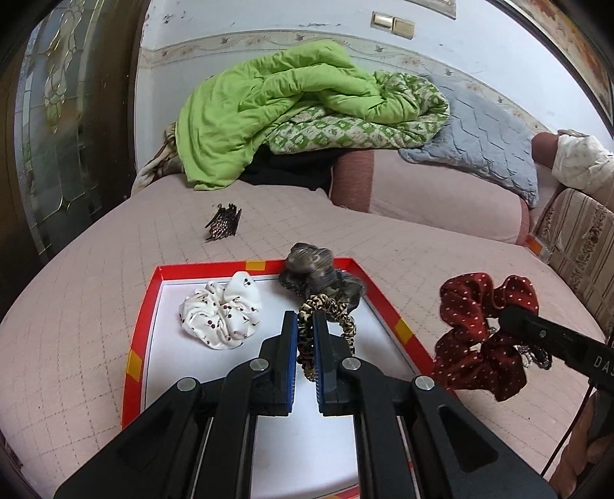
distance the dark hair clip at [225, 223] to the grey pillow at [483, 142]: 81.5 centimetres
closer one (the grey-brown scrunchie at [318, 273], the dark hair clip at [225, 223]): the grey-brown scrunchie
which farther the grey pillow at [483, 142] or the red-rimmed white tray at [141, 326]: the grey pillow
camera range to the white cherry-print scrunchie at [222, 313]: 19.6 centimetres
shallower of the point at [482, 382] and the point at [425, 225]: the point at [482, 382]
